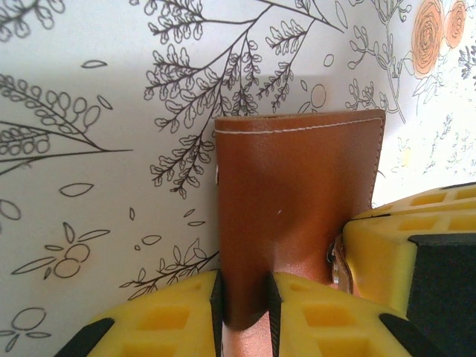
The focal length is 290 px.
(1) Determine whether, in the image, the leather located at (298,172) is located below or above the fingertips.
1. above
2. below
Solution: 1.
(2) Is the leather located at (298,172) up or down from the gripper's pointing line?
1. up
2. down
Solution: 1.
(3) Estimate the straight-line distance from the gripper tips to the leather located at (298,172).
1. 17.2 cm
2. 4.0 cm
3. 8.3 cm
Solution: 2.
